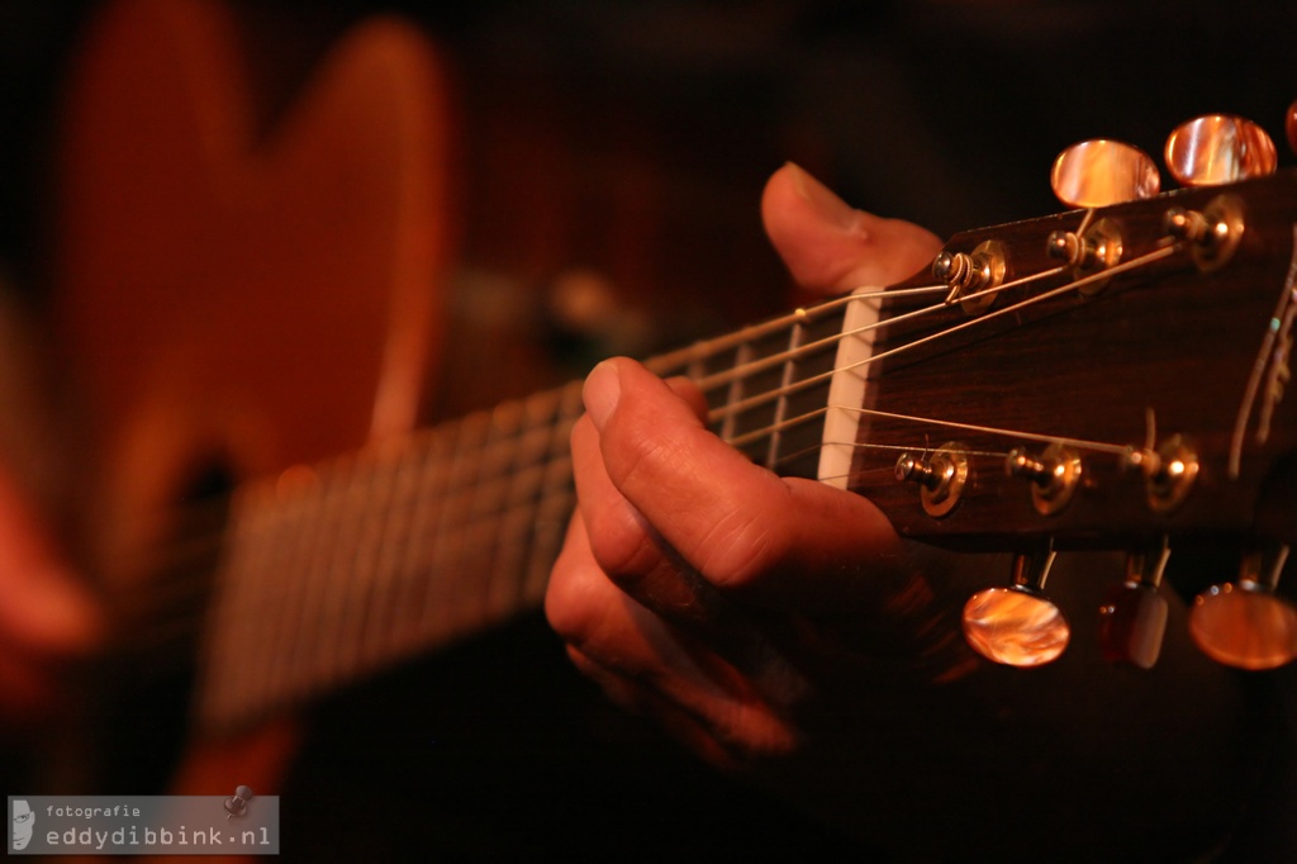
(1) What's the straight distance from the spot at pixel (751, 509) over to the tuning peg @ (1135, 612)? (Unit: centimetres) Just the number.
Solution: 8.6
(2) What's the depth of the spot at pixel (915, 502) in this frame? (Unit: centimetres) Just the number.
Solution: 39.8
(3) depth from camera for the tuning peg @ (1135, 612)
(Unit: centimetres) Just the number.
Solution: 36.1
